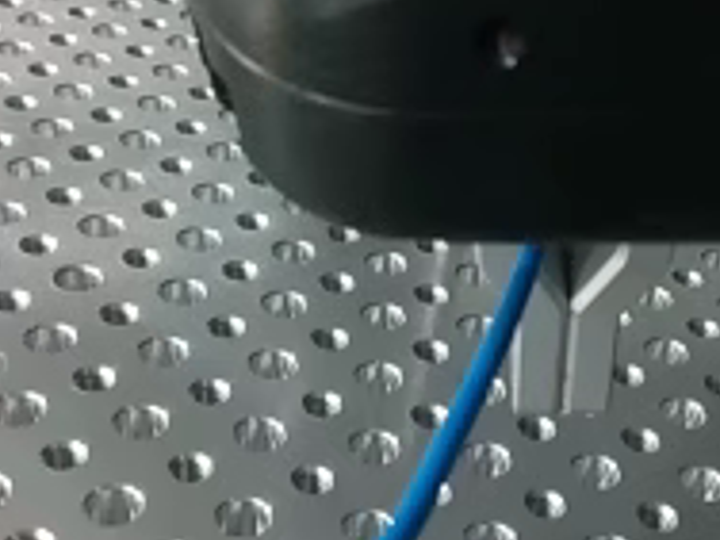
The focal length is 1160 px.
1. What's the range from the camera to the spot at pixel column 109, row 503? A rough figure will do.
0.19 m
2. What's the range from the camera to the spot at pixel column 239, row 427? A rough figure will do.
0.20 m
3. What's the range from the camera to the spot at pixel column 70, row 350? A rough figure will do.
0.22 m
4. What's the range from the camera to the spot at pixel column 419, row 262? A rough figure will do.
0.25 m
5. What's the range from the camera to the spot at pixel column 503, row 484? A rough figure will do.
0.20 m
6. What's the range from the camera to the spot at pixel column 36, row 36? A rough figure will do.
0.33 m
